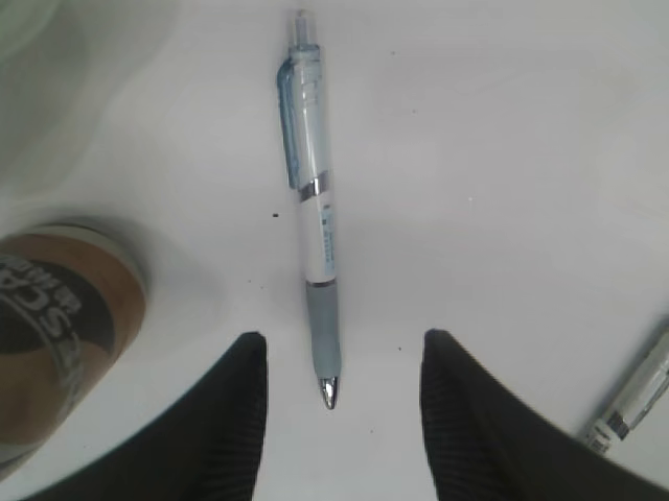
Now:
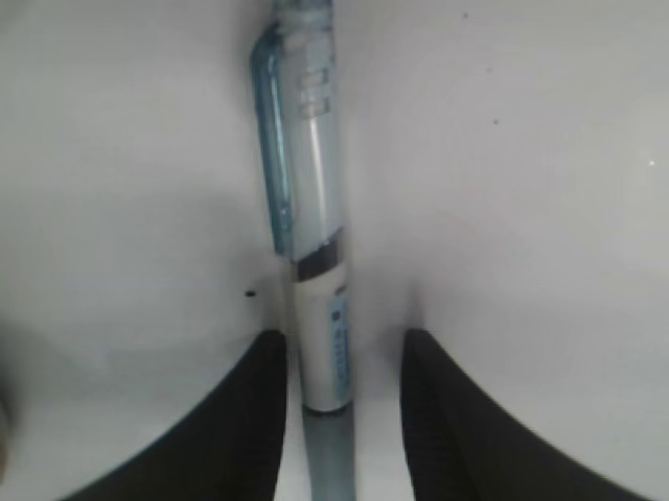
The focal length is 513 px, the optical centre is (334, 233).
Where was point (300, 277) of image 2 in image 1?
[303, 198]
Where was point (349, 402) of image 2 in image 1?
[334, 280]
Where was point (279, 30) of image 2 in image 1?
[291, 62]
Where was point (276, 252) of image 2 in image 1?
[290, 187]
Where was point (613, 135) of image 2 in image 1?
[480, 117]
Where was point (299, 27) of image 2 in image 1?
[301, 59]
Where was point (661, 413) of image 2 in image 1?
[533, 296]
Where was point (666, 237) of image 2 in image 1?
[520, 178]
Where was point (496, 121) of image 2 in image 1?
[412, 110]
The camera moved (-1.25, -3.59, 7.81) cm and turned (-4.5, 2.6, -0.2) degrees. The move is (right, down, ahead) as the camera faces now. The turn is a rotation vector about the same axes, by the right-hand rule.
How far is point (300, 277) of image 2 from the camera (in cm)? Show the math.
Match in image 1: (303, 198)
Lens distortion: small
Without the rotation = (303, 198) rotated by (4.5, -2.6, 0.2) degrees = (279, 157)
Parallax in y = 157 - 277 = -120 px
Pixels from centre = 157 - 233 = -76 px
Depth = (focal length * move down - pixels from centre * move ahead) / parallax = (513 * (-3.59) - (-76) * 7.81) / (-120) = (-1841.67 - (-593.56)) / (-120) = -1248.11 / (-120) = 10.4 cm
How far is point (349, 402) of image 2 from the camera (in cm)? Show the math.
Match in image 1: (334, 280)
Lens distortion: small
Without the rotation = (334, 280) rotated by (4.5, -2.6, 0.2) degrees = (311, 240)
Parallax in y = 240 - 402 = -162 px
Pixels from centre = 240 - 233 = 7 px
Depth = (focal length * move down - pixels from centre * move ahead) / parallax = (513 * (-3.59) - 7 * 7.81) / (-162) = (-1841.67 - 54.67) / (-162) = -1896.34 / (-162) = 11.7 cm
